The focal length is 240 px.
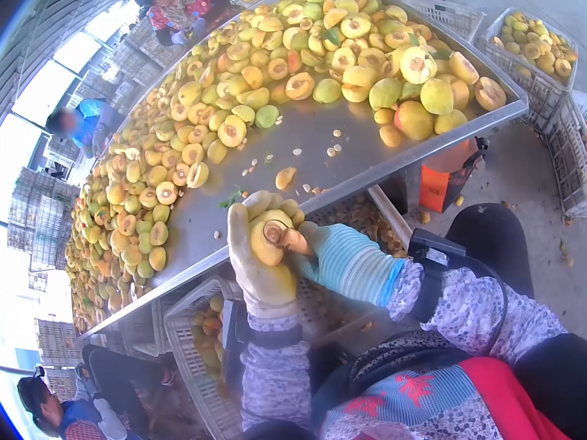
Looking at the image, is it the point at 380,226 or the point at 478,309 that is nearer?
the point at 478,309

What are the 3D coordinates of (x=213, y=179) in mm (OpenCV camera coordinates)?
(-197, -100, 565)

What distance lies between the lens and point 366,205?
2.479 feet

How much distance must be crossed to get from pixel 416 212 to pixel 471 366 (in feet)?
1.904

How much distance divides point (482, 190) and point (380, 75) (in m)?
0.527

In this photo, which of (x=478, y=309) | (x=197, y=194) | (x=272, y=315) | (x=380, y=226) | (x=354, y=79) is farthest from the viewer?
(x=380, y=226)

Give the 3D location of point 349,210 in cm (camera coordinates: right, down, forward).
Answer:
(18.5, -3.3, 78.4)

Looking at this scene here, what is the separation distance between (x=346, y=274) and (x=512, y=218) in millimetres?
237

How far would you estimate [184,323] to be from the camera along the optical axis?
0.789 meters

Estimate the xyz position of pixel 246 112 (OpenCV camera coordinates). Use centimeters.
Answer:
(-10.9, -23.6, 49.2)

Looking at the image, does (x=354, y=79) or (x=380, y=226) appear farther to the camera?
(x=380, y=226)

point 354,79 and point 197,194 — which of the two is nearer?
point 354,79

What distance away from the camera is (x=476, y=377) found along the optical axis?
14.3 centimetres

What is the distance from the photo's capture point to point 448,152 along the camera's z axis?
574 mm

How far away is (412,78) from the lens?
0.313 metres

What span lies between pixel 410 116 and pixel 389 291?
28.1 centimetres

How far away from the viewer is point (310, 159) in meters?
0.432

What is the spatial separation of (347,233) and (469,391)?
220mm

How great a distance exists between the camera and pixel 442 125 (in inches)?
12.48

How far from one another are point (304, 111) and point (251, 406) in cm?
53.7

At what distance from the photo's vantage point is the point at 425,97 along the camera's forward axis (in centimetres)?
30.0

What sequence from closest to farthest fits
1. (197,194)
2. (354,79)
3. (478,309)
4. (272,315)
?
(478,309), (272,315), (354,79), (197,194)

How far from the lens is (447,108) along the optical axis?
0.285 metres
